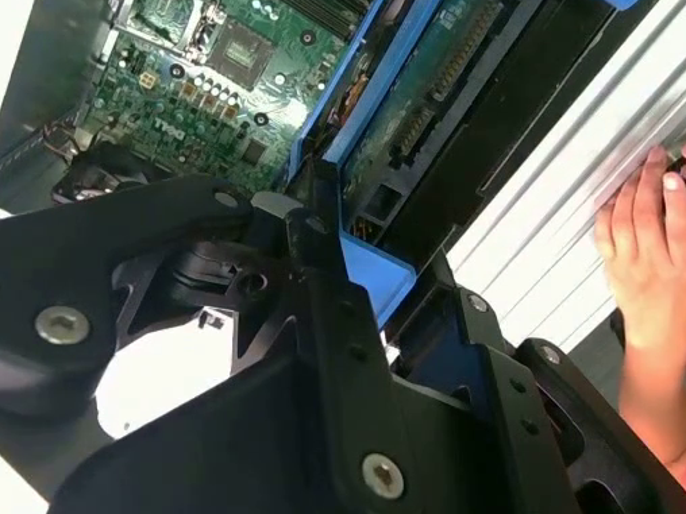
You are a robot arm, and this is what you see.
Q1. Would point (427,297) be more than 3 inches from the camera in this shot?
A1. yes

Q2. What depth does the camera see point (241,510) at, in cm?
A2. 6.1 centimetres

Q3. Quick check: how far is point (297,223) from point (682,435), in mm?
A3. 708 millimetres

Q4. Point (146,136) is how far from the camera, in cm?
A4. 43.9 centimetres

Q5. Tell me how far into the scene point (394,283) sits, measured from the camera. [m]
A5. 0.126 metres

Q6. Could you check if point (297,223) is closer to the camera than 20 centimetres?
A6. yes

